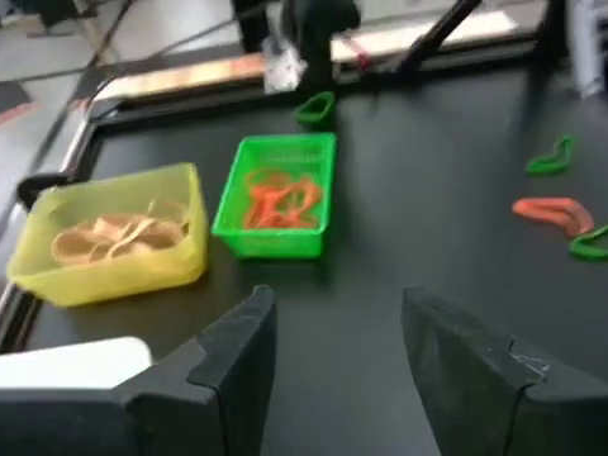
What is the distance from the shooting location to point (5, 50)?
10.736 feet

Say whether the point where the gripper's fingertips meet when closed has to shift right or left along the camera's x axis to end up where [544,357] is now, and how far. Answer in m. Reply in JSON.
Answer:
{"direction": "right", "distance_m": 0.030}

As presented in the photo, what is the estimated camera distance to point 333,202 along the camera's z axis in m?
0.494

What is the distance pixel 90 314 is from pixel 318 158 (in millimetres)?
312

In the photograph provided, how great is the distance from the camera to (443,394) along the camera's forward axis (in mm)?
81

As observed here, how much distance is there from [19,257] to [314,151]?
0.342m

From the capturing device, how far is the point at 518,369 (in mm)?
63

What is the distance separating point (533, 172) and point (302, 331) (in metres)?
0.331

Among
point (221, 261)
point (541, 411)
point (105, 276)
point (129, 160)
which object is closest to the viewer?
point (541, 411)

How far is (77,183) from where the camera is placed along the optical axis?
0.571 metres

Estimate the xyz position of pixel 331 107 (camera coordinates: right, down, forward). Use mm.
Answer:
(41, -182, 621)

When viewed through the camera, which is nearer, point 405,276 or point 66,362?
point 66,362

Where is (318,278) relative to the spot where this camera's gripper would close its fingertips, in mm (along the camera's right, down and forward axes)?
(5, 32, 315)

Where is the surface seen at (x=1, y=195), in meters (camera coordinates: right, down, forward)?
(-1.496, -0.160, 2.013)

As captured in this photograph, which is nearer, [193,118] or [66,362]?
[66,362]

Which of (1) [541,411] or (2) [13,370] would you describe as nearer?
(1) [541,411]

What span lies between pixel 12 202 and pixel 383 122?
2.032 metres

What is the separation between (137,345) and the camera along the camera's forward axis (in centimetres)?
30.4

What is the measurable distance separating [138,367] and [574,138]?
0.550m

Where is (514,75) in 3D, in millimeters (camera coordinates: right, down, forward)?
(320, -231, 620)

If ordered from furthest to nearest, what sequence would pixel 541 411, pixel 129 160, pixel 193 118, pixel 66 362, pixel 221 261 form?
pixel 193 118, pixel 129 160, pixel 221 261, pixel 66 362, pixel 541 411

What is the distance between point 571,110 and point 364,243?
359 mm

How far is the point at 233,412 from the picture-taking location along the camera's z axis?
6.5cm

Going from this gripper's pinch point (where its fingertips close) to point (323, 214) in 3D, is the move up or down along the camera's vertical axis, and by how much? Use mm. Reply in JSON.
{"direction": "up", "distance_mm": 34}

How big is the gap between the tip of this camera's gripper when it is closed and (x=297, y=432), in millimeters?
263

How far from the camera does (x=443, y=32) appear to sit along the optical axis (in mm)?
602

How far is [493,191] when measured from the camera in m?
0.471
